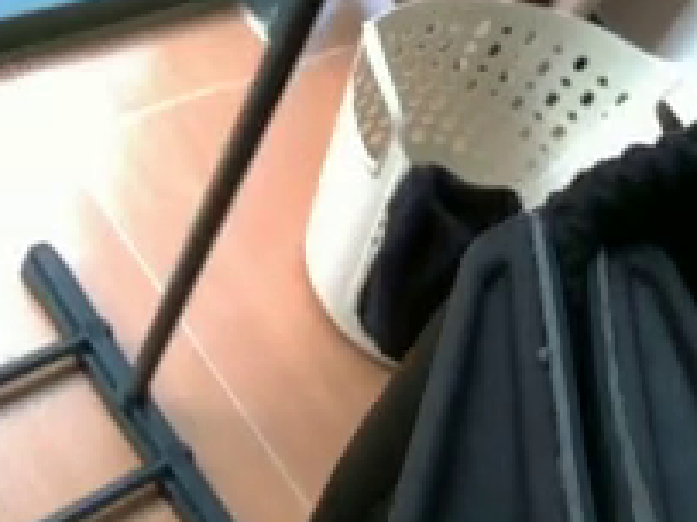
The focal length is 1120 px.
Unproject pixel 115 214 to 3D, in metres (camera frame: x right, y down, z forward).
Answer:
(-0.263, -0.051, 1.324)

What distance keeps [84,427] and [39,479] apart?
0.231 ft

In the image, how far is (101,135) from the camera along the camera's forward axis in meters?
1.374

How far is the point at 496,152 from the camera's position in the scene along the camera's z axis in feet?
4.553

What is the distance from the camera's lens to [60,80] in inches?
54.99

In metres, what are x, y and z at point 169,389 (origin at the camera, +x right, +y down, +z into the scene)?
(-0.189, 0.141, 1.235)

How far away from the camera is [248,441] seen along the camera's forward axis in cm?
123.1

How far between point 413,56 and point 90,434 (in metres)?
0.542

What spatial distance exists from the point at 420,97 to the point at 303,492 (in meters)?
0.479

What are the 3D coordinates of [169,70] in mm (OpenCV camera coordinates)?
(-220, -239, 1459)

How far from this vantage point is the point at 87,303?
1.226m

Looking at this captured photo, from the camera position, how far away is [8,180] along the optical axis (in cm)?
130.2

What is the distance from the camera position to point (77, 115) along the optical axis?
1.377 metres

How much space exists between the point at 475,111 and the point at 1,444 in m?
0.652

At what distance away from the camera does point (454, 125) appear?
1370 mm

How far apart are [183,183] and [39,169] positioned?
16.3 cm

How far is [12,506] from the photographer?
43.84 inches
